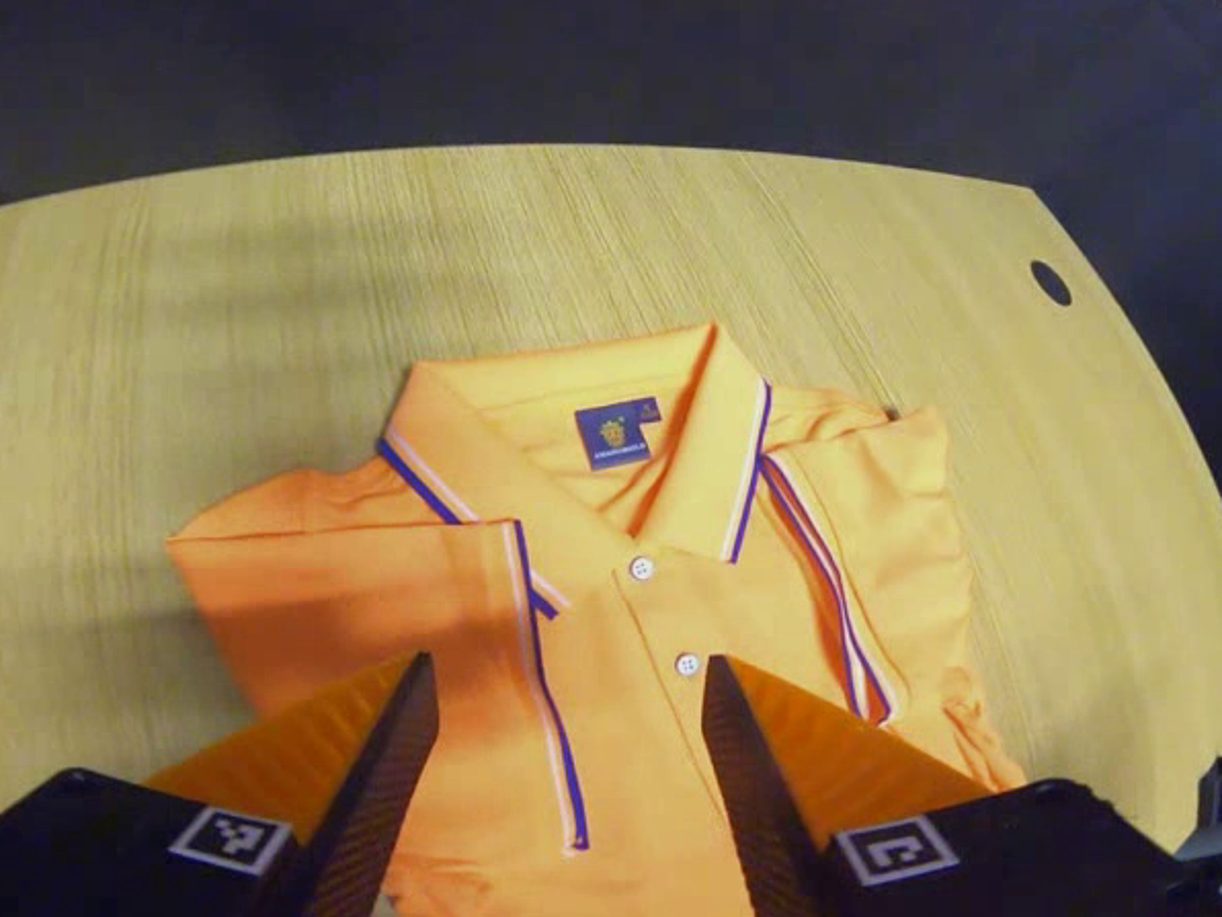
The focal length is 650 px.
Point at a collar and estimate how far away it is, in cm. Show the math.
Pixel: (462, 466)
Endpoints: (423, 497), (759, 453)
Size in pixels = sqrt((759 - 423)^2 + (497 - 453)^2) = 339 px
Actual size ≈ 14.3 cm
Distance from the camera = focal length * actual size / size in pixels = 650 * 14.3 / 339 = 27.4 cm
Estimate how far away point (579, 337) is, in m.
0.305
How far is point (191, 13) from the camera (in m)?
0.198
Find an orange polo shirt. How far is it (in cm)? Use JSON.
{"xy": [626, 513], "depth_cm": 26.1}
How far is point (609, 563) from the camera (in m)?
0.247
